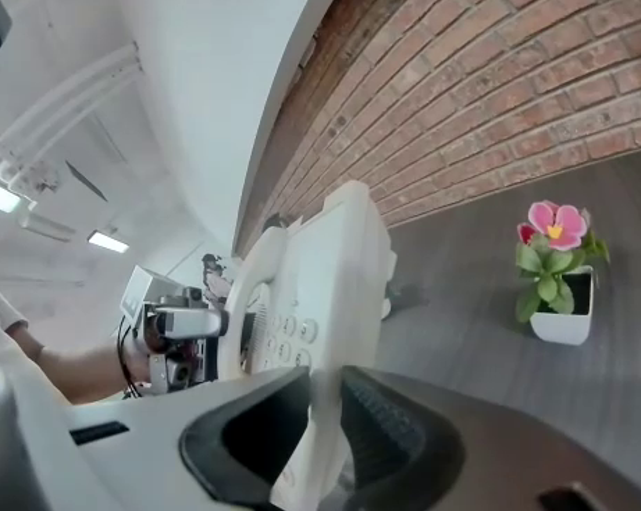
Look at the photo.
| farther target (pixel x=241, y=147, pixel x=298, y=363) | Pixel x=241, y=147. |
| pixel x=218, y=315 z distance from camera | 175 millimeters. |
| camera range to pixel x=349, y=288 | 122 millimeters. |
| distance from pixel x=349, y=288 to pixel x=483, y=254 | 384 millimeters. |
| pixel x=483, y=254 vs pixel x=455, y=135 farther | Pixel x=455, y=135. |
| depth reading for pixel x=477, y=377 | 203 millimeters. |
